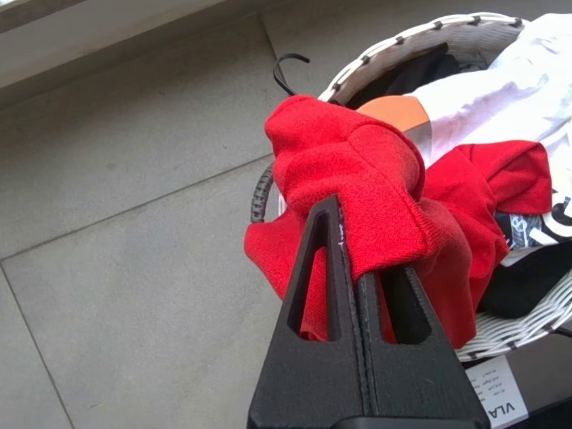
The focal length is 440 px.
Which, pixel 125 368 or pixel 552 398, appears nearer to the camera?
pixel 552 398

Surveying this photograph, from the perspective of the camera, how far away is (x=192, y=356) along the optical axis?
2.688ft

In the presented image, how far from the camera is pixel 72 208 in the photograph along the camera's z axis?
31.76 inches

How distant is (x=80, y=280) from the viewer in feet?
2.676

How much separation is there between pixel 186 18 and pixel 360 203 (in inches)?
26.63

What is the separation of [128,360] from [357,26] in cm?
73.6

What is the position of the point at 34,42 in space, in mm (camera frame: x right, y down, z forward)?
(-340, -233, 615)

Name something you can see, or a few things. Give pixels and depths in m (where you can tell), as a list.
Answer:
- white garment (570, 94): 0.417 m
- red short-sleeved T-shirt (387, 183)

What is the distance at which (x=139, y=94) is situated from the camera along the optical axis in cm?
79.0

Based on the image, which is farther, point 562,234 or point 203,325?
point 203,325

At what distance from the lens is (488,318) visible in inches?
20.52

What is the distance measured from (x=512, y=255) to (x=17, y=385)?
877 mm

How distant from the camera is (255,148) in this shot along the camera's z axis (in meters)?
0.792

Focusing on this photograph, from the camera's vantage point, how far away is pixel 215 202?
80.1cm

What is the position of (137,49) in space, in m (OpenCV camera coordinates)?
(-0.247, -0.274, 0.753)

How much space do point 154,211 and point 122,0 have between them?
0.348 m

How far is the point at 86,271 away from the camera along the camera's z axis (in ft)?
2.672

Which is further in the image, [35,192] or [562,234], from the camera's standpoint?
[35,192]
